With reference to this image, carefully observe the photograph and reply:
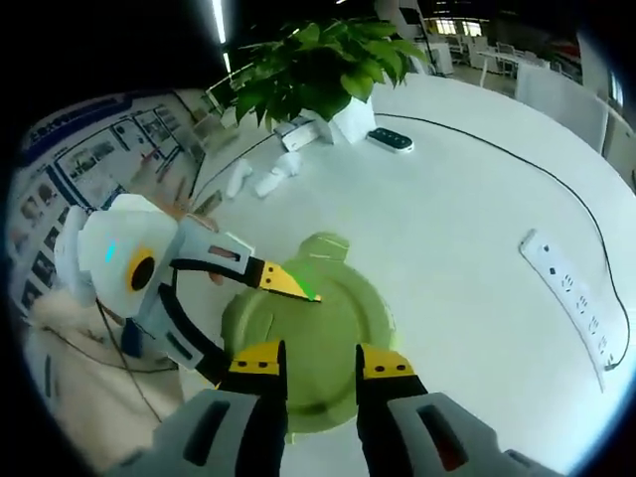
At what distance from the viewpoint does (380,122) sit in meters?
0.414

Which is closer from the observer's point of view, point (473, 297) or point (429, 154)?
point (473, 297)

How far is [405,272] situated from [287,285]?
0.124m

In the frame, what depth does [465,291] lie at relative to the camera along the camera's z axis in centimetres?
17.3

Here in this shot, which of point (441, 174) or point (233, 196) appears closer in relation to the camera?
point (441, 174)

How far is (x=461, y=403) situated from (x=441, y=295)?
11.0 cm

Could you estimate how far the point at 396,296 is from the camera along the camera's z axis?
19.9cm

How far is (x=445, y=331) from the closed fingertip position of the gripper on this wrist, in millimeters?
104

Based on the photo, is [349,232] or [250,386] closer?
[250,386]

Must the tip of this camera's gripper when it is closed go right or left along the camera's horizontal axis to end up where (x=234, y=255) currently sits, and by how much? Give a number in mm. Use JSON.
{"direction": "left", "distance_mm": 80}

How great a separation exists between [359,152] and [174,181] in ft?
10.123

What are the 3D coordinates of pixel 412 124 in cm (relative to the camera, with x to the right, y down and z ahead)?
(17.6, -25.5, 36.8)

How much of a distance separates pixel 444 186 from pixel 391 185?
0.078m

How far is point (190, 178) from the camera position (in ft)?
8.927

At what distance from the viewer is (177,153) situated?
2.675 meters

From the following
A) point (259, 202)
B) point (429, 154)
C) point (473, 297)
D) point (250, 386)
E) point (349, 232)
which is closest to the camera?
point (250, 386)

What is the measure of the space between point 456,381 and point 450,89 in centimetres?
72.8

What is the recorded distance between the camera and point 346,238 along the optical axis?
0.858ft

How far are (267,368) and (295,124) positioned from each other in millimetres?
486

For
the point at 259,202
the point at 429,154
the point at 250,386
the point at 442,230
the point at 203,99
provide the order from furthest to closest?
the point at 203,99 > the point at 259,202 > the point at 429,154 > the point at 442,230 > the point at 250,386

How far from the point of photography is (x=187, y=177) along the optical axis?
8.741 ft

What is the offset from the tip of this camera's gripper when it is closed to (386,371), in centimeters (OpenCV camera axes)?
(1.2, -0.4, -5.4)

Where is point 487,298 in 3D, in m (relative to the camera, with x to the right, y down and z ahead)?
(0.154, 0.052, 0.159)

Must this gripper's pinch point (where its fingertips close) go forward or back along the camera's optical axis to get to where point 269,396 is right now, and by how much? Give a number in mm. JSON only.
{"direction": "back", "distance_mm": 70}

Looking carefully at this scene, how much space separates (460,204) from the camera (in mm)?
227

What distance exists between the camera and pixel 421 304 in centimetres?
18.5

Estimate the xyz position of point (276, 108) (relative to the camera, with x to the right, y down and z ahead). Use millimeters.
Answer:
(-87, -225, 287)
